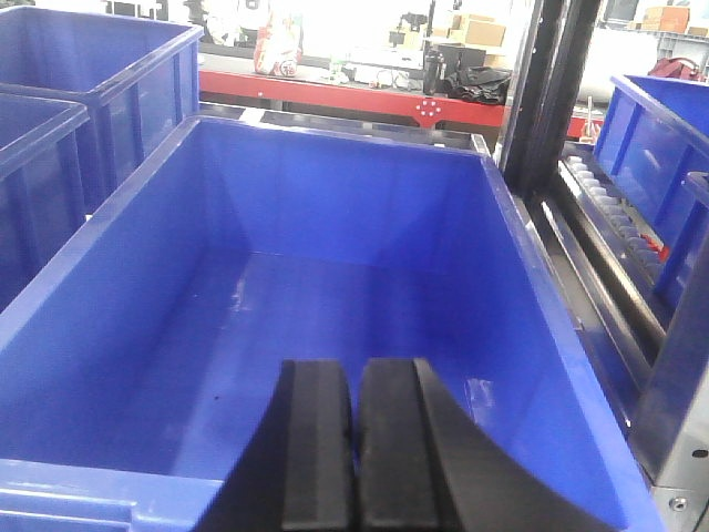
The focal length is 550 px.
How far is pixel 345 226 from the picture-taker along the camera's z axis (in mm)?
689

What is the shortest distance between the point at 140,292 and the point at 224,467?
6.65 inches

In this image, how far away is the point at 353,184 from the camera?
0.66 metres

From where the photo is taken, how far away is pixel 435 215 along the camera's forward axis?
2.219 feet

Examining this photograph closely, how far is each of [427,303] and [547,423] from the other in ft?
1.00

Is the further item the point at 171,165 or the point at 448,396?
the point at 171,165

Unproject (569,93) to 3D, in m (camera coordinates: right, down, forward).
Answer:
(0.359, -0.257, 0.923)

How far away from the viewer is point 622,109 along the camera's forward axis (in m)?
1.04

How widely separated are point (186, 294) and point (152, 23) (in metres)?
0.66

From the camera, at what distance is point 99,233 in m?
0.41

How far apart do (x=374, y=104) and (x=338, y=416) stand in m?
1.50

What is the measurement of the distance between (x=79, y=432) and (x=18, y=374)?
3.92 inches

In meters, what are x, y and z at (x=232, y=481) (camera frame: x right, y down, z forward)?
(-0.017, 0.033, 0.079)

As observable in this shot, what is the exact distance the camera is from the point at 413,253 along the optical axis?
701 millimetres

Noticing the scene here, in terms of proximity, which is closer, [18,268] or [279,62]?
[18,268]

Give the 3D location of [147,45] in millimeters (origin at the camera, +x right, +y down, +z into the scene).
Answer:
(-390, -382, 1046)

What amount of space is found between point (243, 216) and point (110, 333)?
0.28 meters

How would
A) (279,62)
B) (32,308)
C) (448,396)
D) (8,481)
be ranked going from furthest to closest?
(279,62) > (32,308) > (8,481) > (448,396)

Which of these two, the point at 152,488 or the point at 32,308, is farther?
the point at 32,308

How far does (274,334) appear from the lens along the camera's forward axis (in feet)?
1.91

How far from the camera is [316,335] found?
587mm

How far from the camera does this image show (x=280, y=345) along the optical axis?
1.860 ft

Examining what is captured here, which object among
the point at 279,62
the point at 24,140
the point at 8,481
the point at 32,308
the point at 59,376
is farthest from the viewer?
the point at 279,62
